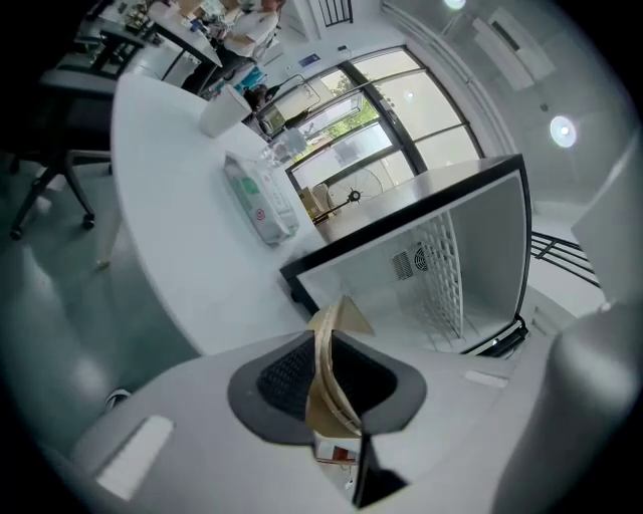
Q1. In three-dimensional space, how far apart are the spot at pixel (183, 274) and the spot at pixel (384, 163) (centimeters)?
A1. 342.4 cm.

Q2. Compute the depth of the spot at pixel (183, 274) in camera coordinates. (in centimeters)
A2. 12.3 cm.

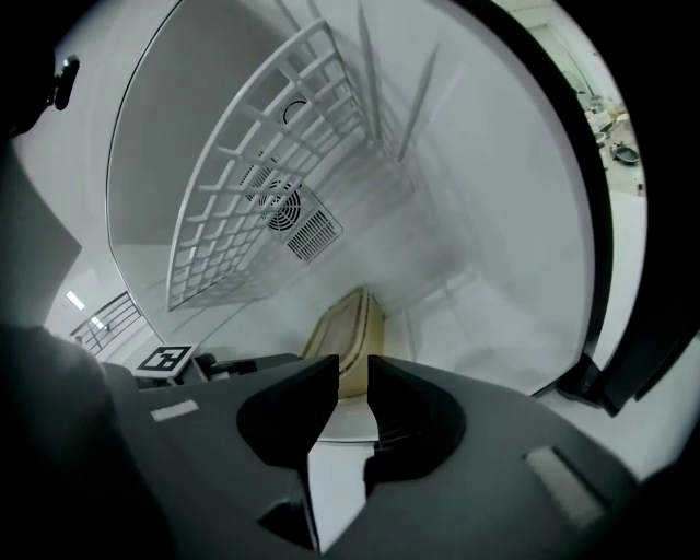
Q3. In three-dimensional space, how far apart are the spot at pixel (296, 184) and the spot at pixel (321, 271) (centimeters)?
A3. 14.7 cm.

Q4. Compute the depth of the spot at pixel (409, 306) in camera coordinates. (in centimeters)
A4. 23.9 cm.

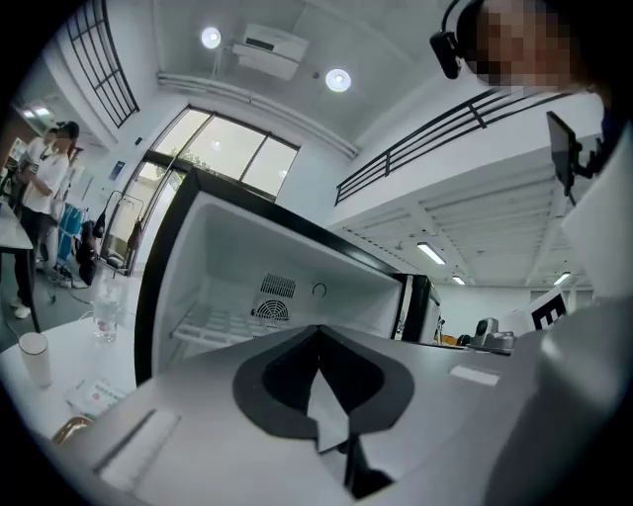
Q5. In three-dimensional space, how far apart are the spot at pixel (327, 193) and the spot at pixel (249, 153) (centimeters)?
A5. 203.5 cm.

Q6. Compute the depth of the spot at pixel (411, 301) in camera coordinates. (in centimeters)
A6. 27.0 cm.

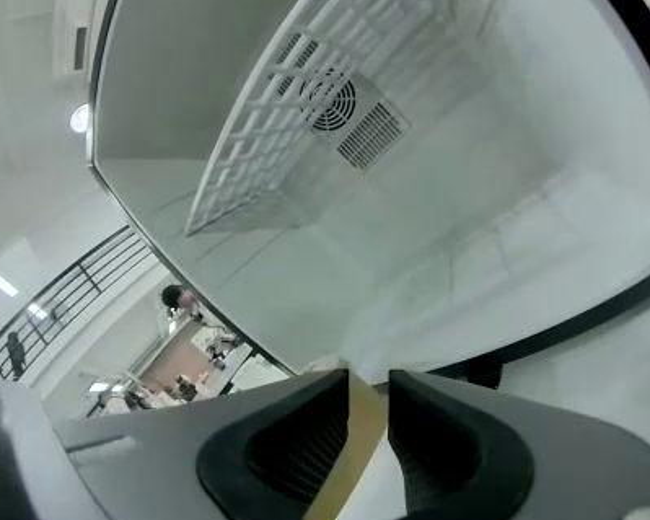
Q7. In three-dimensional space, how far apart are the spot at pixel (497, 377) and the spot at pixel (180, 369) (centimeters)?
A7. 564.4 cm.

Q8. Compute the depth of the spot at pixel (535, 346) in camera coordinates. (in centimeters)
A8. 12.7 cm.

